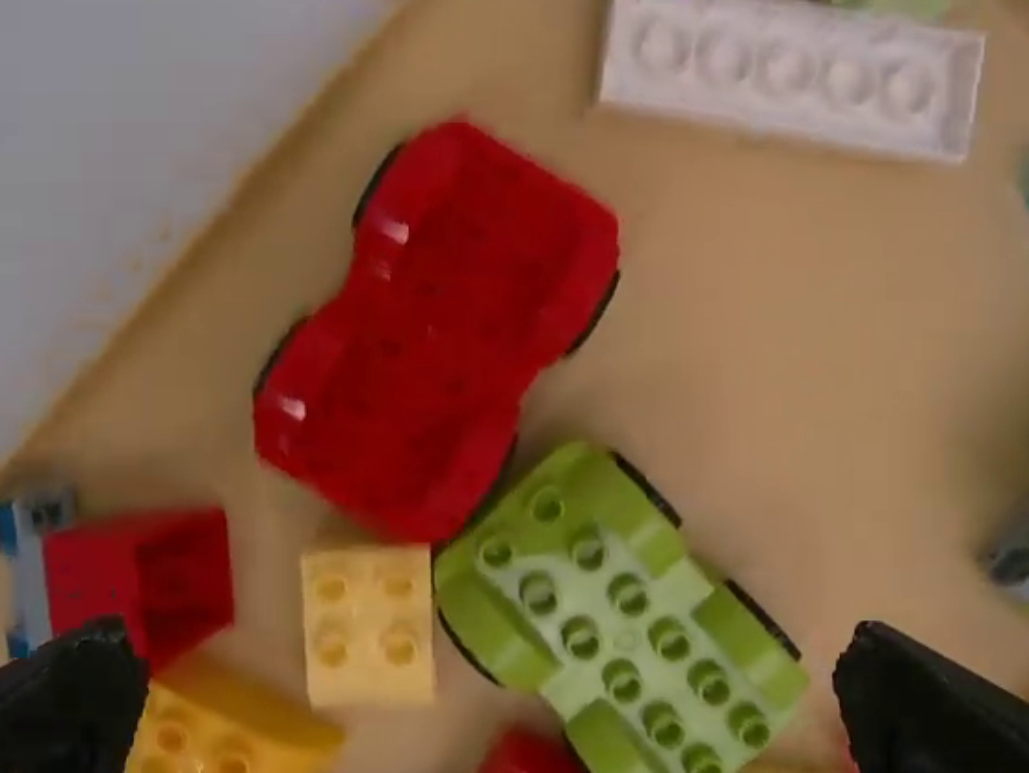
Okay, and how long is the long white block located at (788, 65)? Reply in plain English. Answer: Probably 9.8 cm.
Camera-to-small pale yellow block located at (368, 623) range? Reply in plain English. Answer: The small pale yellow block located at (368, 623) sits about 18.5 cm away.
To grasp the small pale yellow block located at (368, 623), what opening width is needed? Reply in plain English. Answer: 3.3 cm or so.
